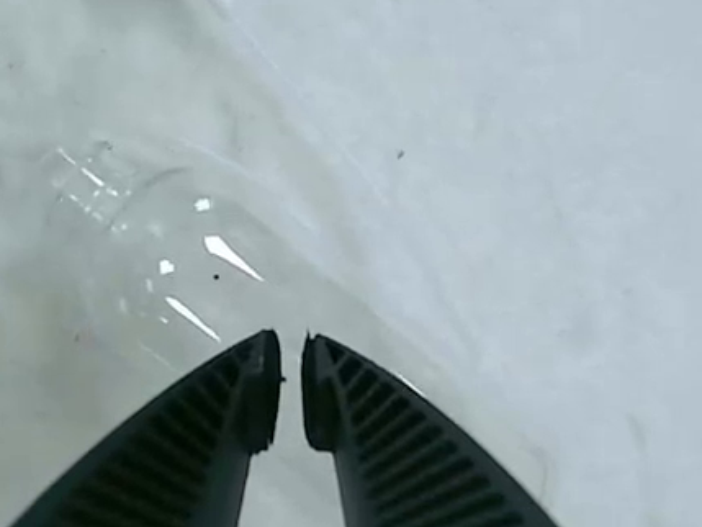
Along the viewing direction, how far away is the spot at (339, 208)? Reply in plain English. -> 6.6 inches.
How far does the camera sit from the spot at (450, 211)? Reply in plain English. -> The spot at (450, 211) sits about 6.9 inches away.
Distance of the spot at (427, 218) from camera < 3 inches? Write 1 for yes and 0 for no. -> 0
